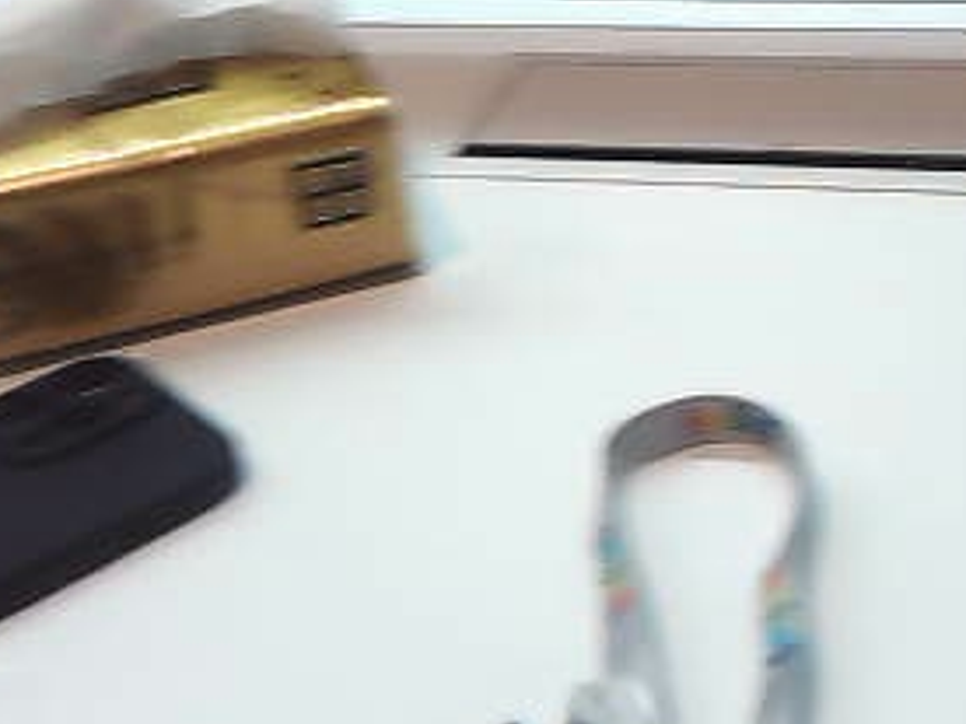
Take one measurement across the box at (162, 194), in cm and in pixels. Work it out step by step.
Actual size ≈ 7.6 cm
Edges: (135, 79), (193, 320)
Size in the image = √((193 − 135)² + (320 − 79)²) = 248 px
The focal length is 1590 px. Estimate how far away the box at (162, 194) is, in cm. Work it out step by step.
Distance = focal length × actual size / size in the image = 1590 × 7.6 / 248 = 48.7 cm
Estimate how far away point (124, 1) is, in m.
0.484
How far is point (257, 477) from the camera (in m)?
0.413
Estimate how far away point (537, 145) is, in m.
0.594
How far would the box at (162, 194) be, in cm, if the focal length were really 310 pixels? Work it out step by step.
Distance = focal length × actual size / size in the image = 310 × 7.6 / 248 = 9.5 cm
